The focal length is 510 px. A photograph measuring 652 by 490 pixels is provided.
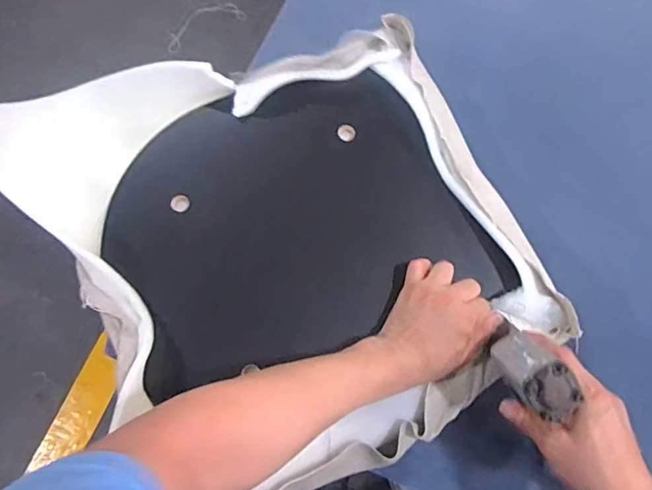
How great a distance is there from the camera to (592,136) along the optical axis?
71.0cm

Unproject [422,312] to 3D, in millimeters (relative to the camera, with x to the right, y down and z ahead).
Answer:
(100, 69, 512)

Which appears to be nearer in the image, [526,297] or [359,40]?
[526,297]

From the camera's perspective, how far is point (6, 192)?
2.024 ft

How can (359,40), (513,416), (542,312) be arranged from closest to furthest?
(513,416) < (542,312) < (359,40)

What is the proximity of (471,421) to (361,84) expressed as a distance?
440 millimetres

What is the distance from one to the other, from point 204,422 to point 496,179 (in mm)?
524

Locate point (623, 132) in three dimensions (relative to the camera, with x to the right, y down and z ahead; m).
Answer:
(0.425, -0.159, 0.703)

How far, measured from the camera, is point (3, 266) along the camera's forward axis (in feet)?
4.91

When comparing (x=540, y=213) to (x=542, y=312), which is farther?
(x=540, y=213)

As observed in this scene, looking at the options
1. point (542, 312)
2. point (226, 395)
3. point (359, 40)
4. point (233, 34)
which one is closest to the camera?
point (226, 395)

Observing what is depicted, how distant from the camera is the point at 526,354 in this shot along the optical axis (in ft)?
1.49

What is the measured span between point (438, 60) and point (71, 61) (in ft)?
4.86

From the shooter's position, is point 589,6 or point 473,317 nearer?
point 473,317

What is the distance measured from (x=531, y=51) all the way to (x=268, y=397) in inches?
23.89

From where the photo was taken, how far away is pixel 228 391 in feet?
1.34

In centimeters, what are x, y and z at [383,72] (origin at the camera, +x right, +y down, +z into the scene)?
(7.3, -21.5, 63.5)

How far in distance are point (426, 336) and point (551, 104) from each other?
426 millimetres

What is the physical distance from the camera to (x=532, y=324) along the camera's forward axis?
530mm

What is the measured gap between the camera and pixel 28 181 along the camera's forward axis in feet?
2.05

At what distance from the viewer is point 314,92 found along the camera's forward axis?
64.1 centimetres

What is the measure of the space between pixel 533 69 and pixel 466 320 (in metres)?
0.43

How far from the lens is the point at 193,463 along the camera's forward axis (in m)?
0.37
